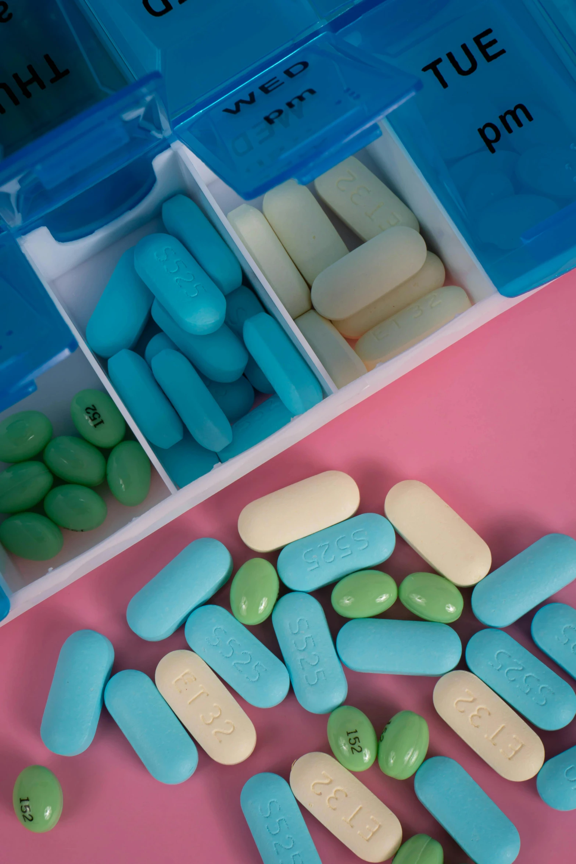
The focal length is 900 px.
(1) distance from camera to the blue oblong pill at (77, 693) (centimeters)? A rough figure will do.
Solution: Close to 13 centimeters.
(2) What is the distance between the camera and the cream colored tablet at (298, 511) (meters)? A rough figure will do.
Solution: 0.13 meters, roughly.
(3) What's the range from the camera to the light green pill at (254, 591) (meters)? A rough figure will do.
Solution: Close to 0.13 meters.
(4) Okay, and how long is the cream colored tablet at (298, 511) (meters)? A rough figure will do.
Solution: Estimated 0.02 meters.
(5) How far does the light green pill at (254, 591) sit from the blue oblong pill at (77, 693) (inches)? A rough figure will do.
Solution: approx 1 inch
